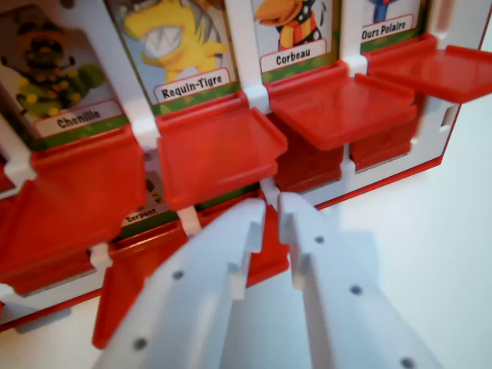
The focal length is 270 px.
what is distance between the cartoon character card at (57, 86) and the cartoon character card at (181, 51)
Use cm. 3.1 centimeters
